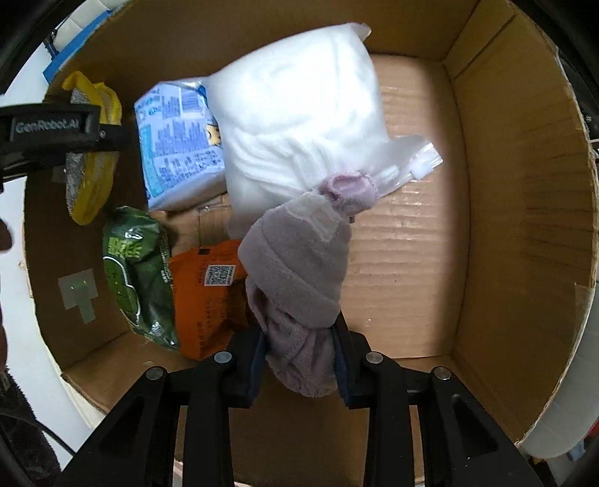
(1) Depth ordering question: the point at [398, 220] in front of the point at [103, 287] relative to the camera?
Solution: yes
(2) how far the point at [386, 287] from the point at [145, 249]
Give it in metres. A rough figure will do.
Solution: 0.16 metres
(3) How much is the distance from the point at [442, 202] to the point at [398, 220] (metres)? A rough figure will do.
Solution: 0.03 metres
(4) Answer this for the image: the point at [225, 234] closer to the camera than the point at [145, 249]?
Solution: no
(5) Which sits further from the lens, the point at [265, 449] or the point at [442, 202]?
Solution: the point at [442, 202]
